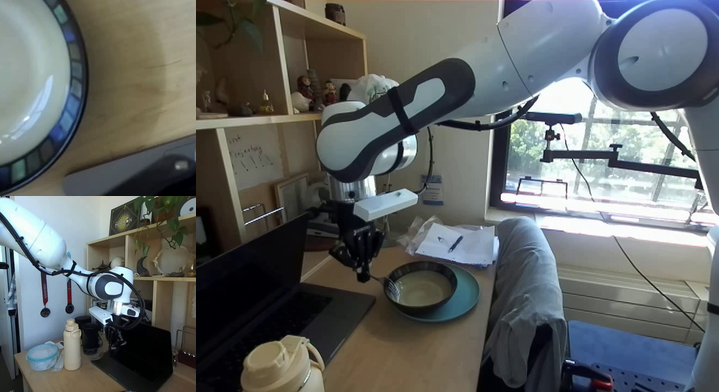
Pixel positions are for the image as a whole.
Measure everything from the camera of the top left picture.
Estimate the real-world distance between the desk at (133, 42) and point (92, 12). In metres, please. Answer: around 0.043 metres
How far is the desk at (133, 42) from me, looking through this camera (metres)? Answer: around 0.325 metres
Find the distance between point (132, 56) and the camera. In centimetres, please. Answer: around 32.8 centimetres
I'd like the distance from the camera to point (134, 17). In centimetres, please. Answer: around 32.0 centimetres
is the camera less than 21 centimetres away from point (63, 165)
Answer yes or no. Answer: no
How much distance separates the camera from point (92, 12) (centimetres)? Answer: around 32.3 centimetres
